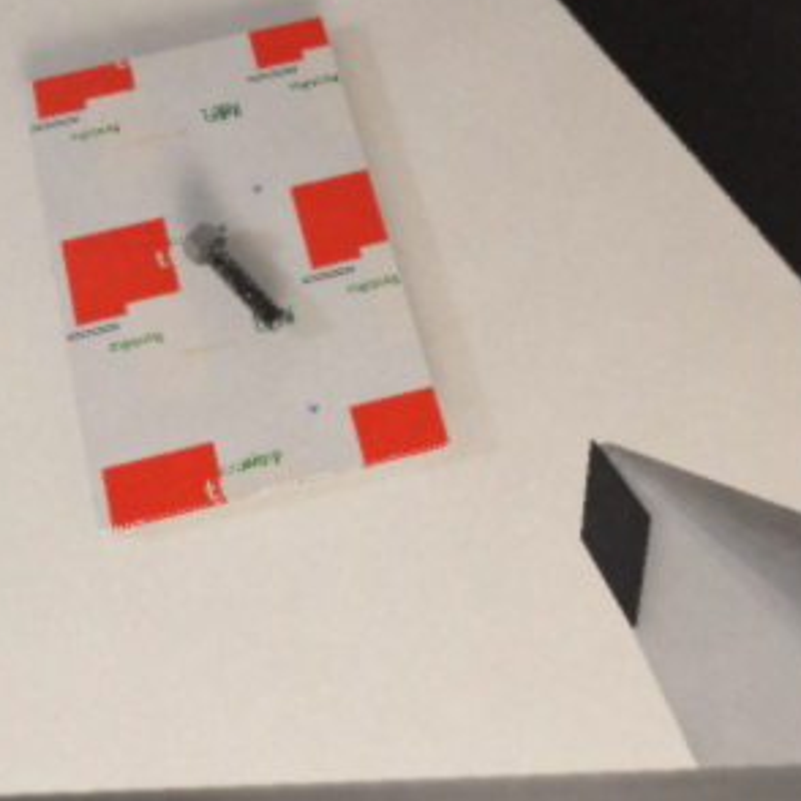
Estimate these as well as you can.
Question: sideways offset the book at (173, 325) vs gripper
Measure in meters. Tell me briefly.
Answer: About 0.039 m to the left, I think.

Question: Say the move that gets the fingers lined up with point (4, 638). Measure in meters. Answer in a sentence.
Answer: That's 0.102 m to the left and 0.163 m down.

Question: Compute the distance along the gripper's forward axis from the finger tips to the book at (173, 325). Measure in meters. Answer in a sentence.
Answer: The book at (173, 325) is 0.239 m ahead.

Question: How far should I advance the hand so its fingertips are level with the bolt at (232, 273)? Measure in meters. Tell me briefly.
Answer: About 0.240 m.

